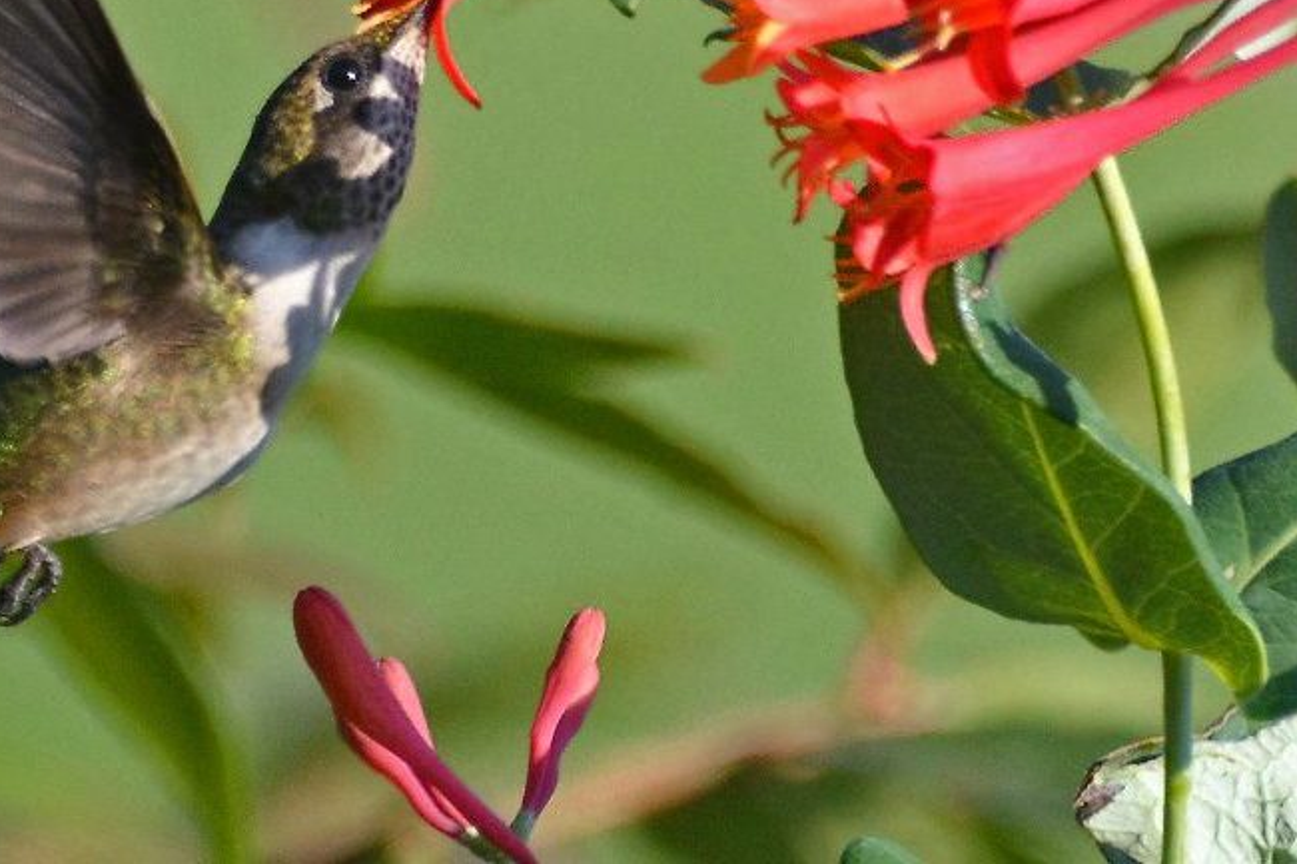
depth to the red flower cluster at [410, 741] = 11 inches
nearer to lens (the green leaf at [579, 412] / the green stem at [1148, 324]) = the green stem
